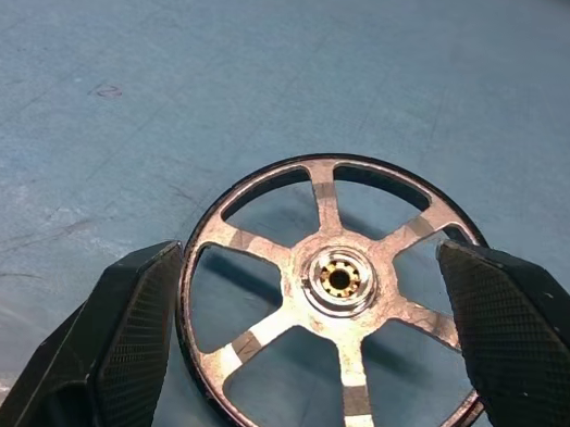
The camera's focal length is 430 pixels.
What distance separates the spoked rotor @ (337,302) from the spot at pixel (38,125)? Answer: roughly 4.7 in
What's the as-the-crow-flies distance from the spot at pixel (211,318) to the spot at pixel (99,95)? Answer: roughly 3.9 in
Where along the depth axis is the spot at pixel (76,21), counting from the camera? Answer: roughly 7.2 in
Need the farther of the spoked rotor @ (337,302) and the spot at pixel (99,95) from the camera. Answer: the spot at pixel (99,95)
